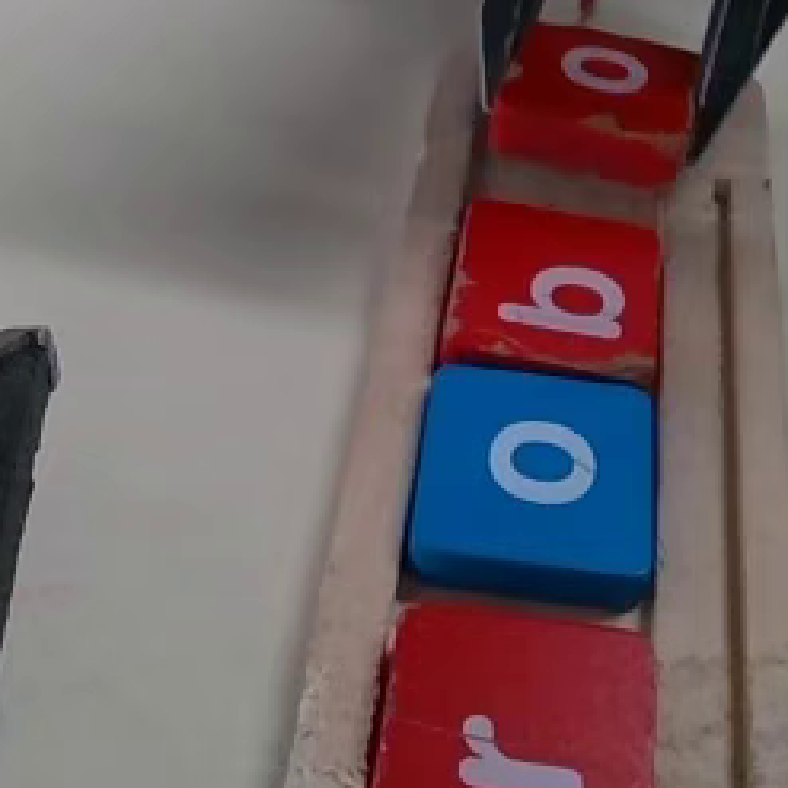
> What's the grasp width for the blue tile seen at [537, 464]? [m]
Approx. 0.031 m
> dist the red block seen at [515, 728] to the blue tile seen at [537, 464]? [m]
Approx. 0.037 m
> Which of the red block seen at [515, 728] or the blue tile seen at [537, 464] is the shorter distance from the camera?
The red block
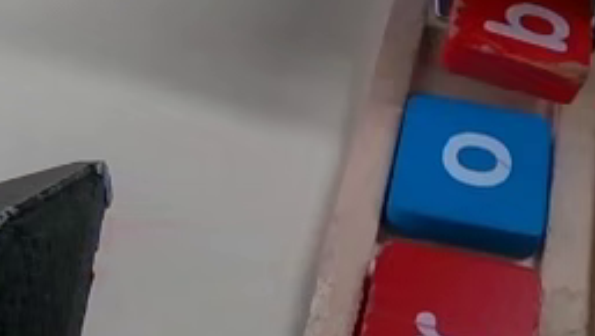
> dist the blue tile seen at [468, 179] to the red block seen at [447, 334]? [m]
Approx. 0.035 m
